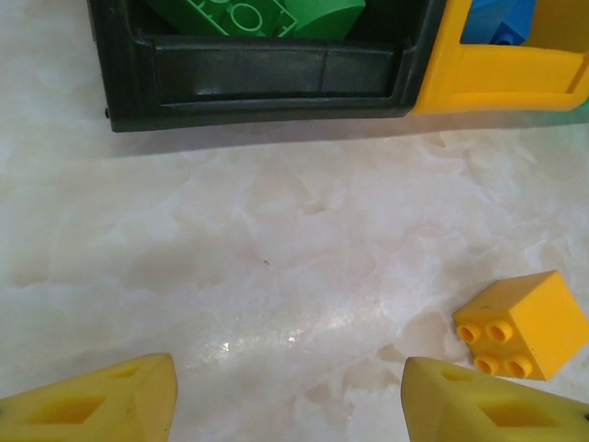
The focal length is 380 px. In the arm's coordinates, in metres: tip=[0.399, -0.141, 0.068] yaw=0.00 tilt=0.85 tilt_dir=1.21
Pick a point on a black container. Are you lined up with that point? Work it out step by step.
Black container: pixel (167, 79)
Spot straight below the gripper: (236, 371)
Gap right in the image: about -0.037 m
Gap up in the image: about 0.085 m
Image right, in the arm's axes = (cos(yaw), sin(yaw)) = (cos(0.00), sin(0.00)) = (1.000, 0.000)
Image up, in the arm's axes = (-sin(yaw), cos(yaw)) = (0.000, 1.000)
Move = gap right * image right + gap up * image up = -0.037 * (1.000, 0.000) + 0.085 * (0.000, 1.000) = (-0.037, 0.085) m
Target = tip + move = (0.399, -0.141) + (-0.037, 0.085) = (0.362, -0.056) m
Length of the move = sqrt((-0.037)^2 + 0.085^2) = 0.093 m
Lined up (within 0.02 m)? 0.093 >= 0.02, so no
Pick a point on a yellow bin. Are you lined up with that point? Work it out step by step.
Yellow bin: pixel (551, 73)
Spot straight below the gripper: (236, 371)
Gap right in the image: about 0.140 m
Gap up in the image: about 0.139 m
Image right, in the arm's axes = (cos(yaw), sin(yaw)) = (cos(0.00), sin(0.00)) = (1.000, 0.000)
Image up, in the arm's axes = (-sin(yaw), cos(yaw)) = (0.000, 1.000)
Move = gap right * image right + gap up * image up = 0.140 * (1.000, 0.000) + 0.139 * (0.000, 1.000) = (0.140, 0.139) m
Target = tip + move = (0.399, -0.141) + (0.140, 0.139) = (0.539, -0.002) m
Length of the move = sqrt(0.140^2 + 0.139^2) = 0.197 m
Lined up (within 0.02 m)? 0.197 >= 0.02, so no
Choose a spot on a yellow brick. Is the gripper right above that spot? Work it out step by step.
Yellow brick: pixel (523, 327)
Spot straight below the gripper: (236, 371)
Gap right in the image: about 0.108 m
Gap up in the image: about 0.016 m
Image right, in the arm's axes = (cos(yaw), sin(yaw)) = (cos(0.00), sin(0.00)) = (1.000, 0.000)
Image up, in the arm's axes = (-sin(yaw), cos(yaw)) = (0.000, 1.000)
Move = gap right * image right + gap up * image up = 0.108 * (1.000, 0.000) + 0.016 * (0.000, 1.000) = (0.108, 0.016) m
Target = tip + move = (0.399, -0.141) + (0.108, 0.016) = (0.507, -0.125) m
Length of the move = sqrt(0.108^2 + 0.016^2) = 0.109 m
Lined up (within 0.02 m)? 0.109 >= 0.02, so no
